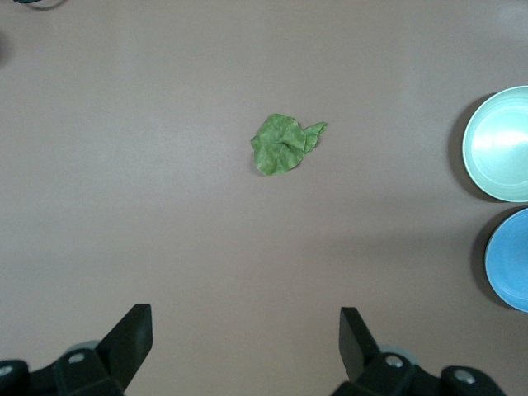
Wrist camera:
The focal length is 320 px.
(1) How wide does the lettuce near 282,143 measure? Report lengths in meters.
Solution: about 0.092 m
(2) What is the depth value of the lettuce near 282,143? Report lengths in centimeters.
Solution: about 57.7 cm
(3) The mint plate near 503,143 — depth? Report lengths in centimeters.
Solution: about 55.9 cm
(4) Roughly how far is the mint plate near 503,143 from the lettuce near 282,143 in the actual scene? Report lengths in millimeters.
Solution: about 390 mm
